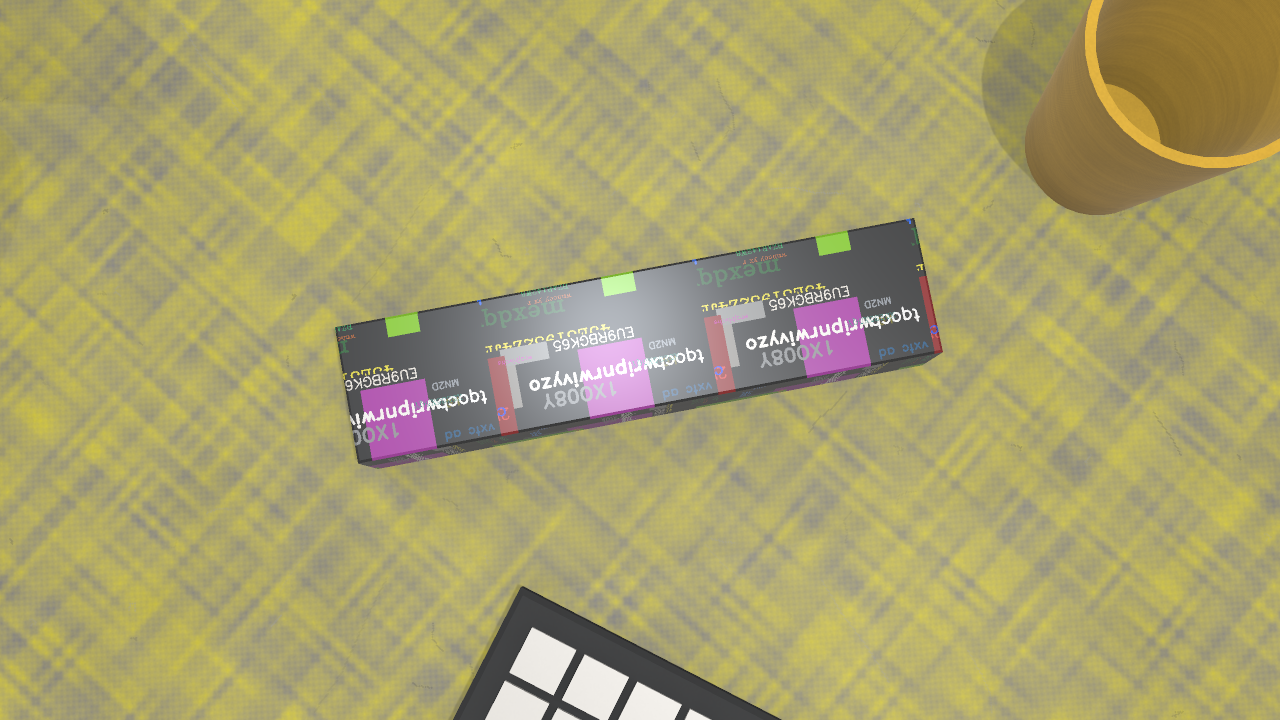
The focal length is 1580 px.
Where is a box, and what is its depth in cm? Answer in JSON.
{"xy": [638, 344], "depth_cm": 49.8}
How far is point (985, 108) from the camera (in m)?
0.55
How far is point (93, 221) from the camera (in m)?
0.54
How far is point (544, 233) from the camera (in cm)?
54.1
